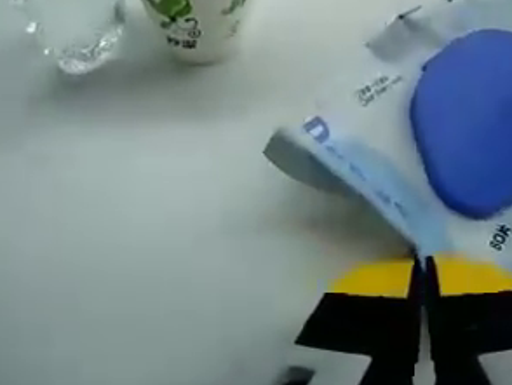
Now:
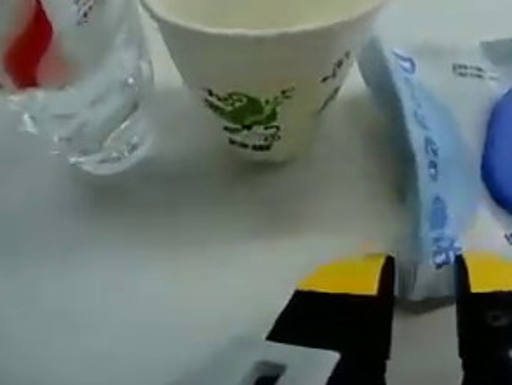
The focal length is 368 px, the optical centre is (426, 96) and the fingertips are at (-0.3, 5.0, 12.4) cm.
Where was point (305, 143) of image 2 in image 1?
[229, 46]
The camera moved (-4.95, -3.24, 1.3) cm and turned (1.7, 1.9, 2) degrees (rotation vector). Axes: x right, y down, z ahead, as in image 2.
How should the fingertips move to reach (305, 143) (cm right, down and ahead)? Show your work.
Same point in image 1: (229, 46)
Lens distortion: too large to triangulate
Estimated depth ≈ 13.4 cm
Right of the camera ≈ -4.6 cm
Down from the camera ≈ 1.8 cm
From the fingertips = (right, down, depth) − fingertips = (-4.6, 1.8, 13.4) − (-0.3, 5.0, 12.4) = (-4.3, -3.2, 1.0) cm
Between the fingers? no
